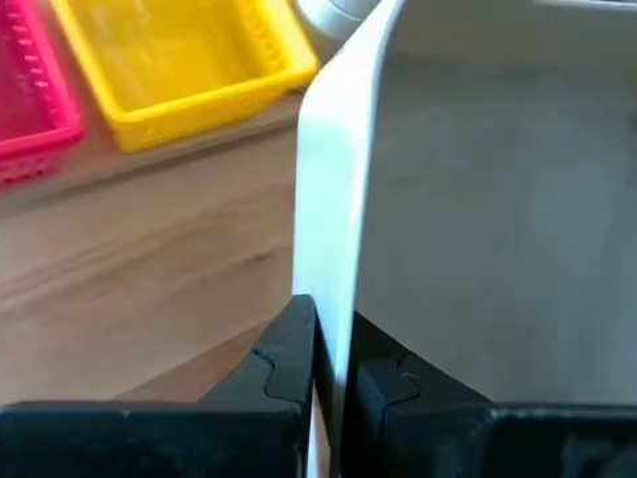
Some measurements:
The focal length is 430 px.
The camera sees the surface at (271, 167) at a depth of 32.8 centimetres.
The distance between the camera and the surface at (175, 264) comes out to 27.6 centimetres.
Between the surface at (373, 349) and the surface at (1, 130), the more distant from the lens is the surface at (1, 130).
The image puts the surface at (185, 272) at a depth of 27.7 centimetres.
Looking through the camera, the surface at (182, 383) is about 25.8 centimetres away.
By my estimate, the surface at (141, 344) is 25.4 centimetres from the camera.
